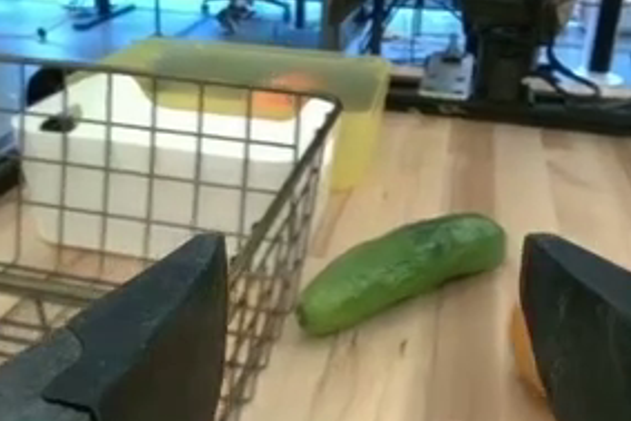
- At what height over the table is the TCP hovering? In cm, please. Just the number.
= 17.9
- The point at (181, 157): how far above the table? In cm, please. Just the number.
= 7.7
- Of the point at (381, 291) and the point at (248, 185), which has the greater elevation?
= point at (248, 185)
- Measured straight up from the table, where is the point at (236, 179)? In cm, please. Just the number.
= 6.7
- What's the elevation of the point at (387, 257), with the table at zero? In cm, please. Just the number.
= 3.0
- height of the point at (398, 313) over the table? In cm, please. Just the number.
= 0.0
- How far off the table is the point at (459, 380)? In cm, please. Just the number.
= 0.0
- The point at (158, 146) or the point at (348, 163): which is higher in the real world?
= point at (158, 146)
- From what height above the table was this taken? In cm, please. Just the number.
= 23.5
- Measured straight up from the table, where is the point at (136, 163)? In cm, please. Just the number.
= 6.9
